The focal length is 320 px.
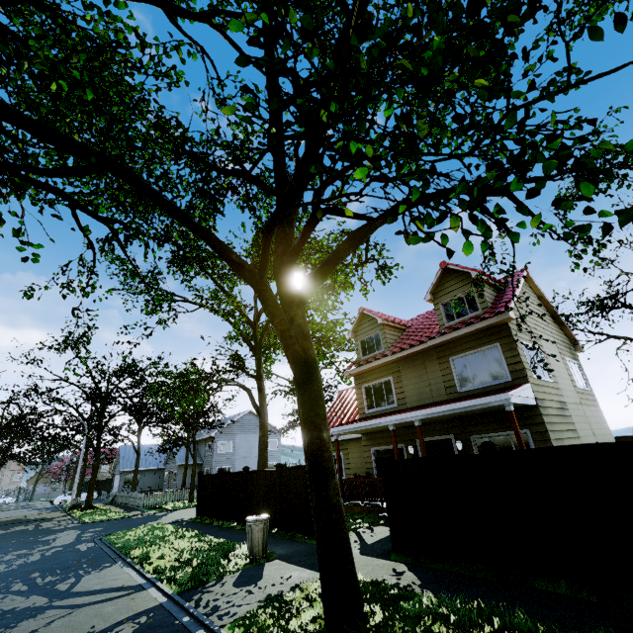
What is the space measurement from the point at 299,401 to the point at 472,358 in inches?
349

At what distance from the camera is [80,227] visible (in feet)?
36.0

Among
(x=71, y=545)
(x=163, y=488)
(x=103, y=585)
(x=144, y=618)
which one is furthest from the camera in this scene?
(x=163, y=488)

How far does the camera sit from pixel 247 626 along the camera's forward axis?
5.11m

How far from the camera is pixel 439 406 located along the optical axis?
35.1ft

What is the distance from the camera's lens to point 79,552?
11773mm

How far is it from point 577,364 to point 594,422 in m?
3.12

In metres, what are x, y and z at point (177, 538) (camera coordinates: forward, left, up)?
(11.73, 5.15, -8.23)

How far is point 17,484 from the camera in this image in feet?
255

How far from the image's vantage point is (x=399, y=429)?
14.1m

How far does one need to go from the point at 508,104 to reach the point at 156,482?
181 ft

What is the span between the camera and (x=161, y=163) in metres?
9.07

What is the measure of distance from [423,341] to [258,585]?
1018 cm

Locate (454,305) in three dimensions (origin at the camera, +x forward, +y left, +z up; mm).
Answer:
(10672, -4652, 384)

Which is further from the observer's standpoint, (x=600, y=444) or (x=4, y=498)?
(x=4, y=498)

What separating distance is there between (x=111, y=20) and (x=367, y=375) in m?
16.1

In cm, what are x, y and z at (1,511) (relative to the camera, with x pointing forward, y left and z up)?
(3881, 3863, -2395)

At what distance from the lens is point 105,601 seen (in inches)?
265

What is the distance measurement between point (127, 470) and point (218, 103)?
4808 centimetres

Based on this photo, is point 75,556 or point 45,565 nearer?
point 45,565

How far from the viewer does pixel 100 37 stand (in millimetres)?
8141

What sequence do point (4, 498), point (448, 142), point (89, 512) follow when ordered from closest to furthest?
point (448, 142) < point (89, 512) < point (4, 498)
